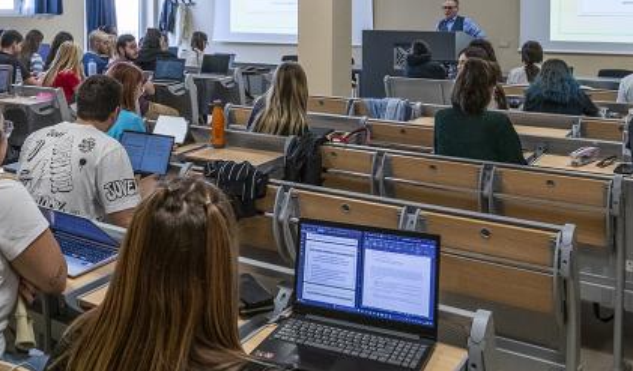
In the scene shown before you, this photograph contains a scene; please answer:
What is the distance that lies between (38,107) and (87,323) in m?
5.44

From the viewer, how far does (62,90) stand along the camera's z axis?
684cm

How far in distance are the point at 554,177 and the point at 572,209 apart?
0.14 m

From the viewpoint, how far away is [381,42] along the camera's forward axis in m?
8.76

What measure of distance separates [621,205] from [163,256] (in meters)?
2.40

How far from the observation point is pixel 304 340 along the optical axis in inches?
80.3

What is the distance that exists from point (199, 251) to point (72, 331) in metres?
0.29

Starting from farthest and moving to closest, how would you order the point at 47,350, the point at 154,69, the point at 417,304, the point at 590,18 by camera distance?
the point at 590,18 → the point at 154,69 → the point at 47,350 → the point at 417,304

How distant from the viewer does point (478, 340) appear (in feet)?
6.22

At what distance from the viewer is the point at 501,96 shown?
19.8 ft

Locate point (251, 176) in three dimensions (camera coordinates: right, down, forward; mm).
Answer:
(-257, -36, 3304)

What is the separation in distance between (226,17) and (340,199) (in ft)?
37.6

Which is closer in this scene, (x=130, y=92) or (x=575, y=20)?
(x=130, y=92)

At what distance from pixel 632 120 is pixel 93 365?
3123mm

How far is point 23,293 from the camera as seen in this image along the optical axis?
85.0 inches

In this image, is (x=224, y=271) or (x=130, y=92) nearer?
(x=224, y=271)

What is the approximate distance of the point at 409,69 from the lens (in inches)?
316

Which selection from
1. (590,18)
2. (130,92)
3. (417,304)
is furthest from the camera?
(590,18)

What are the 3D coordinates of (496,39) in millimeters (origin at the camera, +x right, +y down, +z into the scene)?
(2338, -1955, 11762)

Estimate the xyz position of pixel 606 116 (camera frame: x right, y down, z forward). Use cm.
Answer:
(197, -50, 631)

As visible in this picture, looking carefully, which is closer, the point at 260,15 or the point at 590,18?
the point at 590,18

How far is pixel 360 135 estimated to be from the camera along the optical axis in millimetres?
4857

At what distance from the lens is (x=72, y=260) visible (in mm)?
2503
